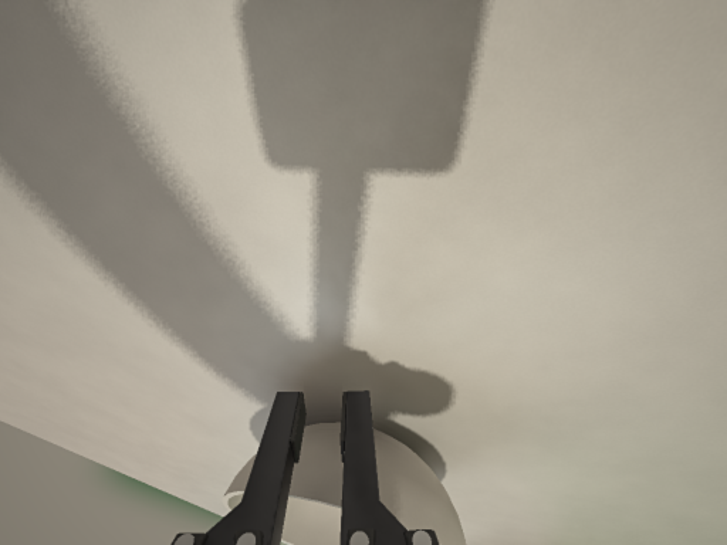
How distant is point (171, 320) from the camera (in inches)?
6.52

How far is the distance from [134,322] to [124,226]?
0.07 meters

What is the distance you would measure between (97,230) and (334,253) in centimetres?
9.7

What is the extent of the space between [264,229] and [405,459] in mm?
130

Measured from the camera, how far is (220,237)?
0.398 ft

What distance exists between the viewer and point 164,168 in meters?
0.11

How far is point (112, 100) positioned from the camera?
9.5 centimetres

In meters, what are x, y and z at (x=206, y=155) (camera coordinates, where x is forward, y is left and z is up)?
(0.100, 0.047, 0.035)

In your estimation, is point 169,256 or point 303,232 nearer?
point 303,232

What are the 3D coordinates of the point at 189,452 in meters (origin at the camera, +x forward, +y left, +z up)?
(0.310, 0.160, -0.165)

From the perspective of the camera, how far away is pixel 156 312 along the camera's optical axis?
6.46 inches

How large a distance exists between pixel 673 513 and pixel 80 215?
32.3 cm

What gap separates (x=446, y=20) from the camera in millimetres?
68

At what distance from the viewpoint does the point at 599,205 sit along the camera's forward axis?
85 millimetres

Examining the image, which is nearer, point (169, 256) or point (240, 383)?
point (169, 256)

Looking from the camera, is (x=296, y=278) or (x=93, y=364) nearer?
(x=296, y=278)

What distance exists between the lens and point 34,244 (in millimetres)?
149
